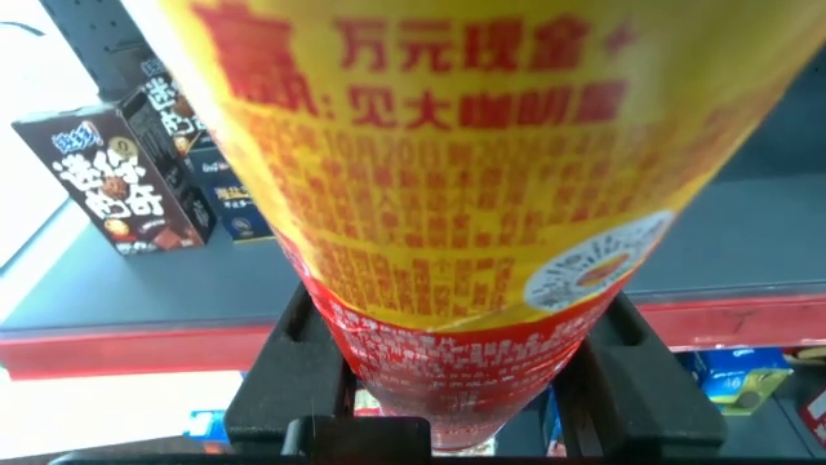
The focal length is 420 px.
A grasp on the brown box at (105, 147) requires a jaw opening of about ten centimetres.
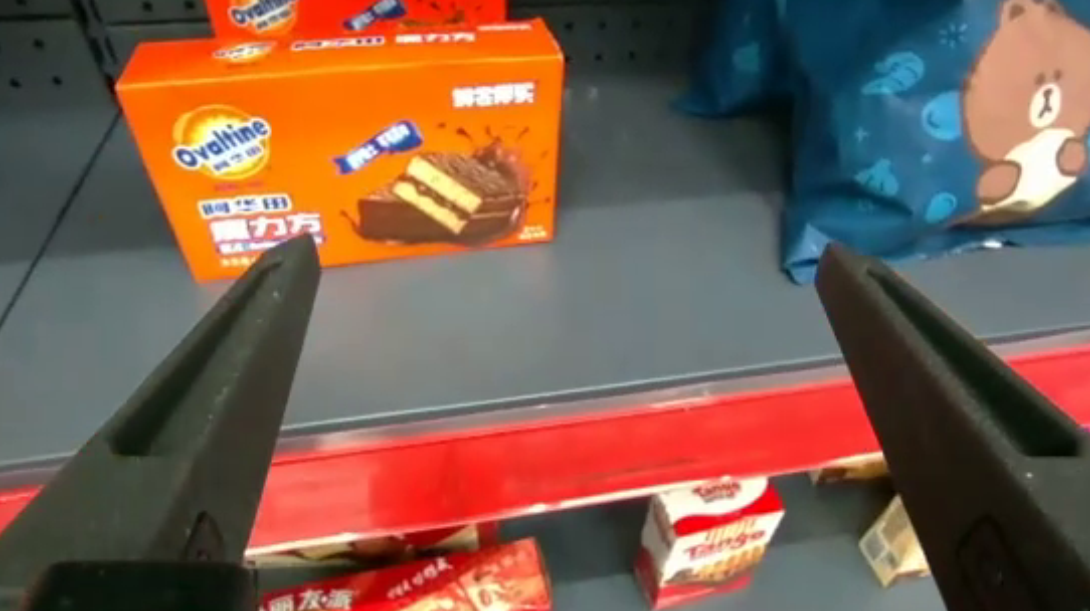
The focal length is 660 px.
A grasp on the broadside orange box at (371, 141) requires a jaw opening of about eleven centimetres.
